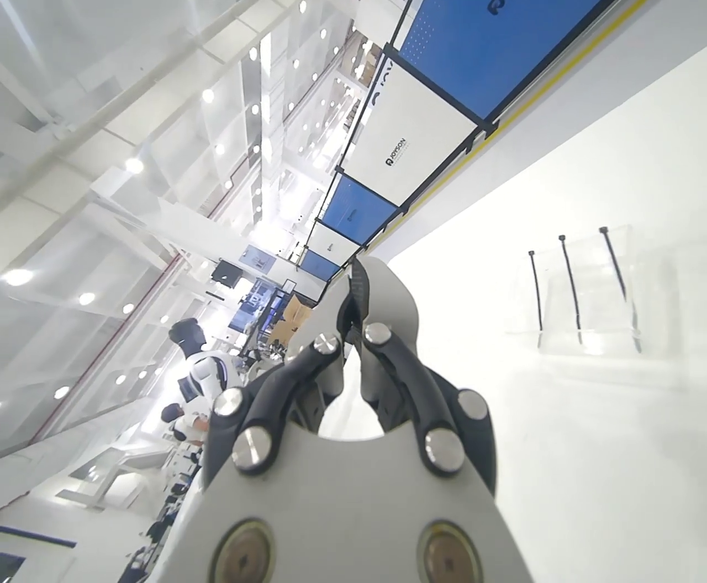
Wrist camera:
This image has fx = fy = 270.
How far into the scene is the spot at (265, 60), counting from the camera in feet? Just the number.
16.7

Checking: how far is the spot at (330, 81) from my camera right now in feet? Just the number.
20.8

Which is closer: the spot at (301, 104), the spot at (421, 88)?
spot at (421, 88)

Checking: how far is the spot at (256, 266) from my camera right now in feet? Just the number.
16.8

What's the depth of the spot at (328, 218) in this frame in feet? Just the number.
12.7

